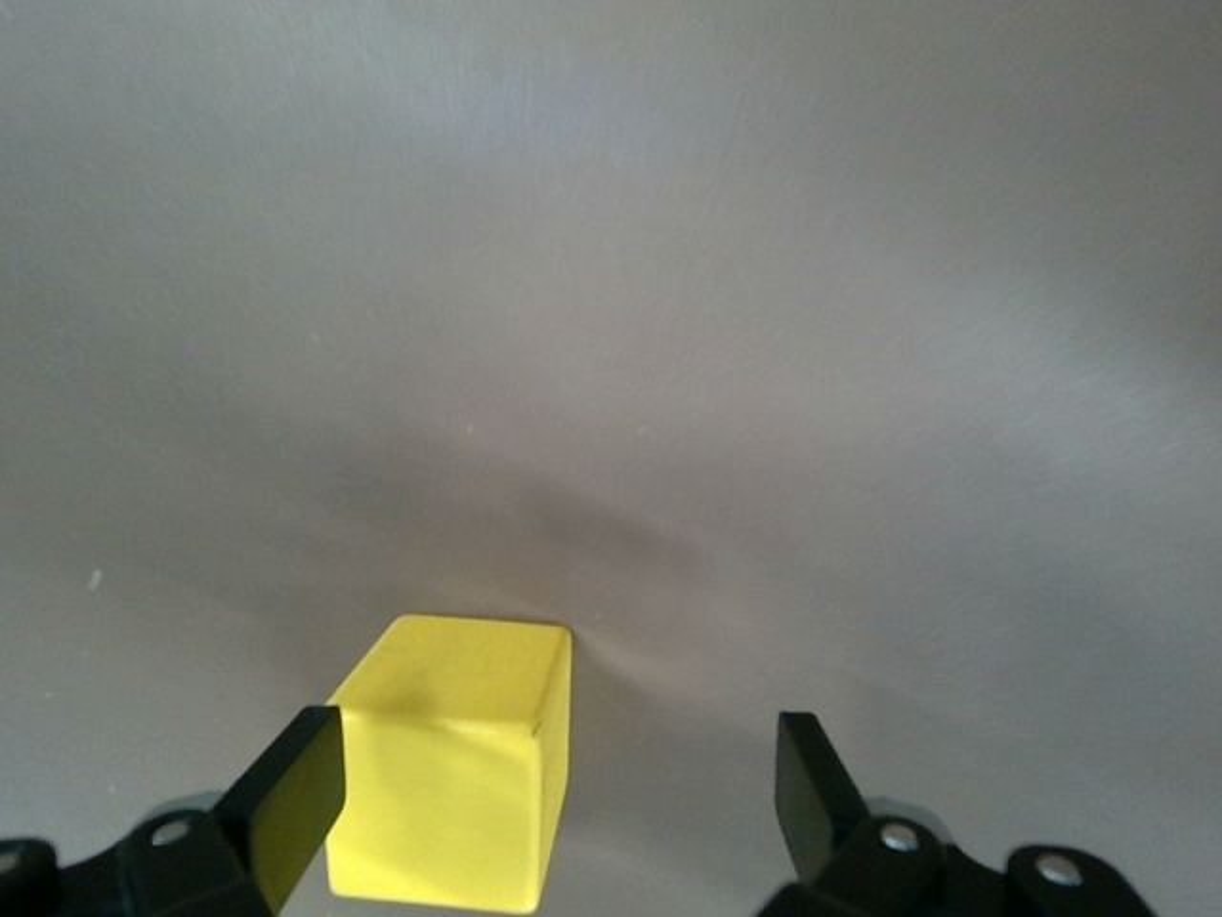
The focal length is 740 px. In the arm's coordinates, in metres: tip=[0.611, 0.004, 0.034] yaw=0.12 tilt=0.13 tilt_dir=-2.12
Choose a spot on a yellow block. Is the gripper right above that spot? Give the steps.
Yellow block: at (455, 702)
Going straight down, the gripper lands at: (577, 689)
Gap right in the picture ≈ -0.023 m
Gap up in the picture ≈ 0.008 m
Picture right, in the arm's axes = (cos(yaw), sin(yaw)) = (cos(0.12), sin(0.12)) = (0.993, 0.120)
Picture up, in the arm's axes = (-sin(yaw), cos(yaw)) = (-0.120, 0.993)
Move = gap right · picture right + gap up · picture up = -0.023 · (0.993, 0.120) + 0.008 · (-0.120, 0.993) = (-0.024, 0.005) m
New position = tip + move = (0.611, 0.004) + (-0.024, 0.005) = (0.587, 0.009) m
Distance to move = √((-0.024)² + 0.005²) = 0.025 m
Lined up (within 0.02 m)? 0.025 ≥ 0.02, so no
